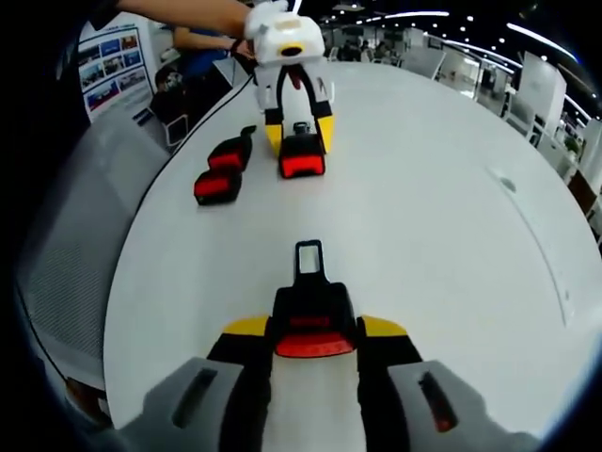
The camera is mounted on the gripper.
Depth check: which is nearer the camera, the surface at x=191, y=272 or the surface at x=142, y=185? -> The surface at x=191, y=272.
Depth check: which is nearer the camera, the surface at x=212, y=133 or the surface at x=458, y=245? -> The surface at x=458, y=245.
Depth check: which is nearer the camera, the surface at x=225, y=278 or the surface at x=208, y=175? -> The surface at x=225, y=278.
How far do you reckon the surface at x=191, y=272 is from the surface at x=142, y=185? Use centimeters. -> 26.0 cm.
